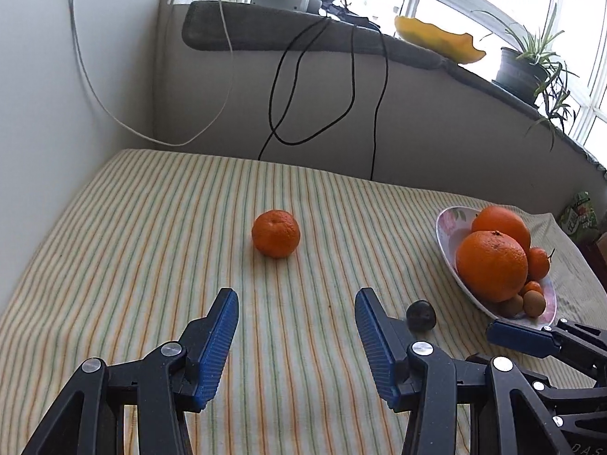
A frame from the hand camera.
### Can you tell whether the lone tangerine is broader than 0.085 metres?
Nope.

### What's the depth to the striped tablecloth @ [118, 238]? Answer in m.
0.205 metres.

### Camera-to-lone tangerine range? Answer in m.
0.215 metres.

